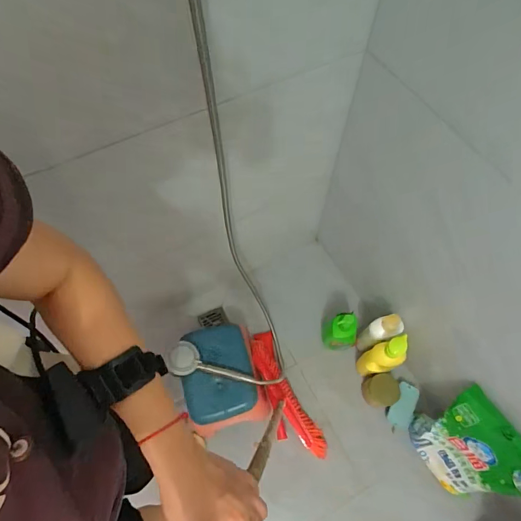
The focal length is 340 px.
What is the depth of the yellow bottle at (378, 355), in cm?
102.3
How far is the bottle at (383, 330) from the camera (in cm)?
105.8
